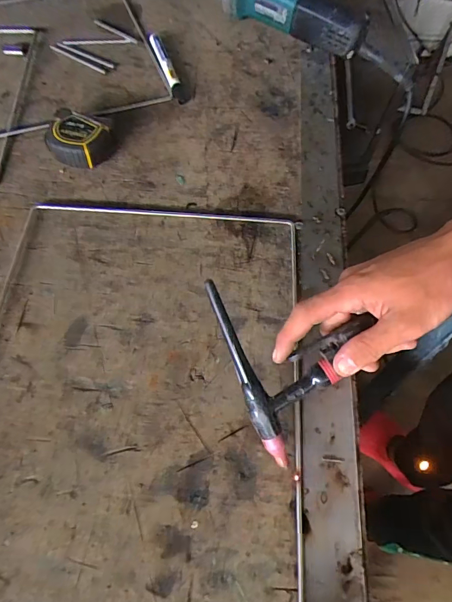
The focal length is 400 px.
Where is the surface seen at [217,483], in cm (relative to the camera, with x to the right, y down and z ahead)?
(-0.7, 15.5, 34.2)

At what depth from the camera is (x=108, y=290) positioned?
1.371 ft

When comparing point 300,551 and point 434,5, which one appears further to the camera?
point 434,5

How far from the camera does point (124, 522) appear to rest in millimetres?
326

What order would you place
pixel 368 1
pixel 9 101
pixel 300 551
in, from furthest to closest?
pixel 368 1
pixel 9 101
pixel 300 551

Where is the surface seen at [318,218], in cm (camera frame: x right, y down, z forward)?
(10.7, -9.6, 46.9)

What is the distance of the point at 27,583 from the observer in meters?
0.308

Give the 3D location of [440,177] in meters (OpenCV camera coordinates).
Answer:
(0.832, -0.478, 1.558)

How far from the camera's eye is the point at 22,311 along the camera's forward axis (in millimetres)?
402

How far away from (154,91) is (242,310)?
344 millimetres

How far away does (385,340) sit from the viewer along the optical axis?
293 millimetres

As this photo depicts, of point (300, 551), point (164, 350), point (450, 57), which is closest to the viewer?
point (300, 551)

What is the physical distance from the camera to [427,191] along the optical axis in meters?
1.518

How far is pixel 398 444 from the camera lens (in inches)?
39.73

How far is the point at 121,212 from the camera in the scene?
45.6cm

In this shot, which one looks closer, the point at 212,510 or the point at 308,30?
the point at 212,510

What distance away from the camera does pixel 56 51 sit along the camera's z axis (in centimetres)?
57.6

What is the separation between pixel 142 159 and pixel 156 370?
0.271 meters

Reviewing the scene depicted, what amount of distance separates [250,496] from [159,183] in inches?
13.89

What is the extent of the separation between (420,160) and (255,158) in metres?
1.336

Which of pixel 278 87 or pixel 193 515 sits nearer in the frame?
pixel 193 515

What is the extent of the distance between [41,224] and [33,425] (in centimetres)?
22.0

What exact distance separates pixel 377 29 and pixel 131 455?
1050mm
